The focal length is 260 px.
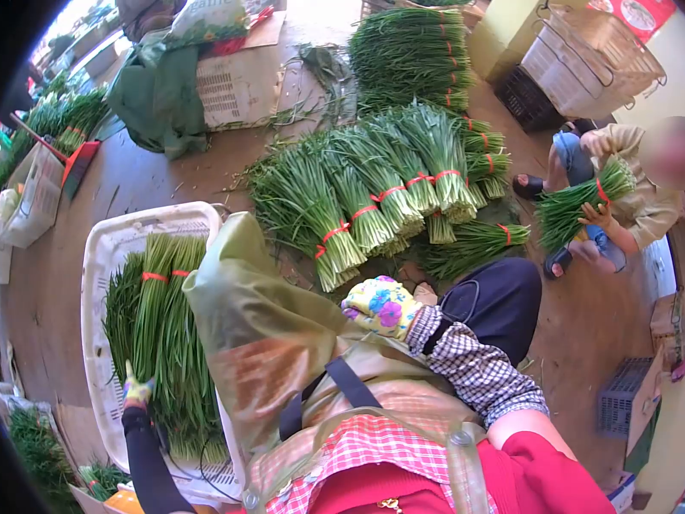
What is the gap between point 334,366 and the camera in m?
0.37

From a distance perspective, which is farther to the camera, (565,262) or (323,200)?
(565,262)

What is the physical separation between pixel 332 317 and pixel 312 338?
0.685 feet

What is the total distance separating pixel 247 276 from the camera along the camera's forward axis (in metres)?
0.39

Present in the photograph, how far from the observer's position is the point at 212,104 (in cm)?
82.9

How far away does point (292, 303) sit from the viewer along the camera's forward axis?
0.51 m

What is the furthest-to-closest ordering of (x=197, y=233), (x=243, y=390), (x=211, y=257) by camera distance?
(x=197, y=233), (x=211, y=257), (x=243, y=390)

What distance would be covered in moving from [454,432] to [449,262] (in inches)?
29.09

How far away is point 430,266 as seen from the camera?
878 millimetres

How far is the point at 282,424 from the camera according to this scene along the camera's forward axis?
0.29 metres

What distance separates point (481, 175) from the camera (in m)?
0.95

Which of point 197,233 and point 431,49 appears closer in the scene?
point 197,233

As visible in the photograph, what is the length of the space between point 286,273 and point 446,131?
71.9cm

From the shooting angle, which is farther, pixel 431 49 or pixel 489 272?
pixel 431 49

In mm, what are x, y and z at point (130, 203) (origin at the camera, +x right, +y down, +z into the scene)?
(-997, -256, 909)

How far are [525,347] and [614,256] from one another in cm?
81.2

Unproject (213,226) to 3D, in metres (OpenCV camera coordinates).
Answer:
(-0.266, -0.063, 0.490)

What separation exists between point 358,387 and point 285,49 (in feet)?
5.62

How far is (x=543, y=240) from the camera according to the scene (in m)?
0.80

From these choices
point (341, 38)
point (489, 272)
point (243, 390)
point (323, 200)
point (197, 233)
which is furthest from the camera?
point (341, 38)

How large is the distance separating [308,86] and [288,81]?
0.439ft

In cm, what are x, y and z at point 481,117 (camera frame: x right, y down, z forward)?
(77.0, -81.5, 119.6)

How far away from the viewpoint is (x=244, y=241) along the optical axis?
0.46 m
